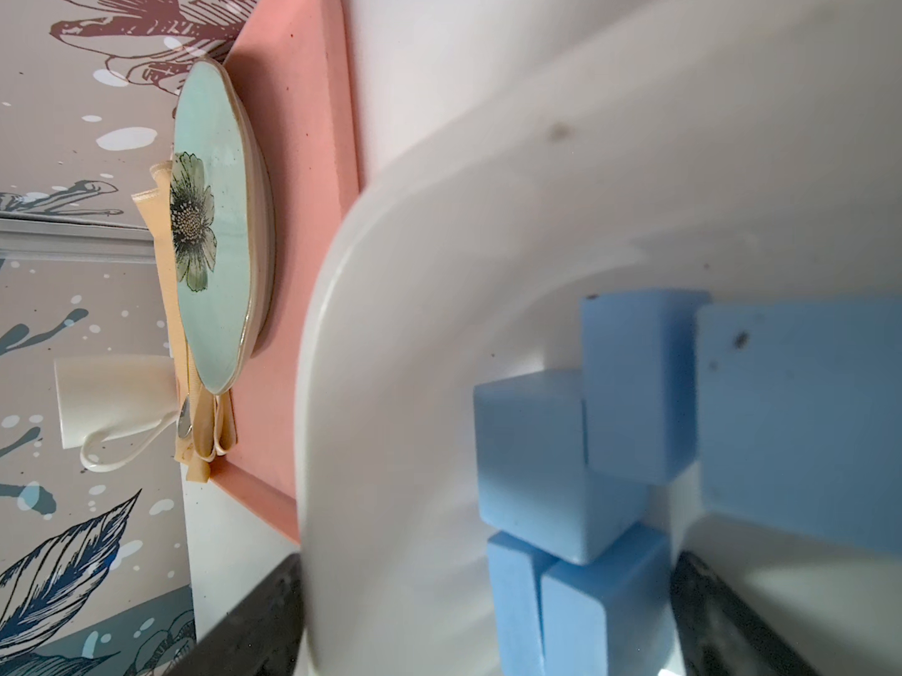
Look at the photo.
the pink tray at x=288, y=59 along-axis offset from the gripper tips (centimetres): 20
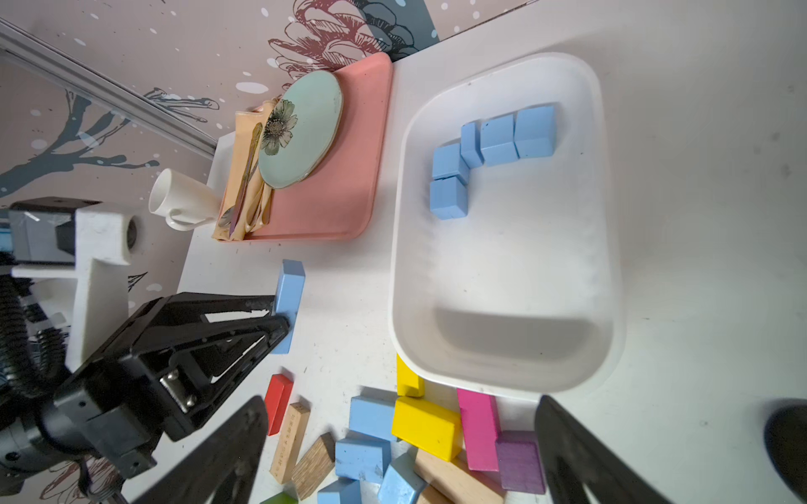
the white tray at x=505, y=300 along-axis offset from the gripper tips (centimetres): 15
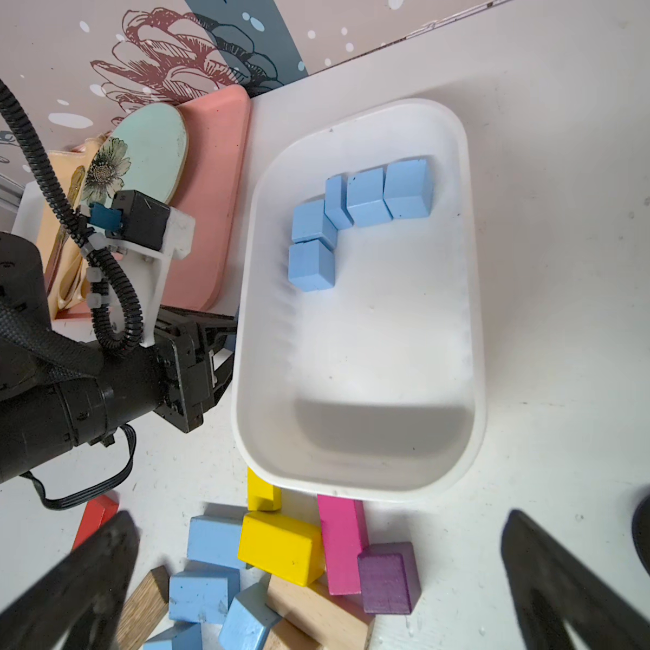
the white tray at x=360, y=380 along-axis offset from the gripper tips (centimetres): 17
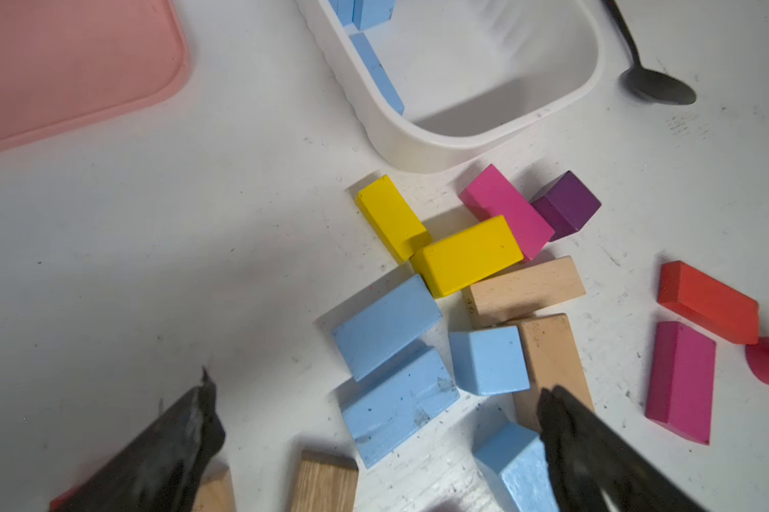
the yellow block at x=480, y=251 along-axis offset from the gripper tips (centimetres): 11
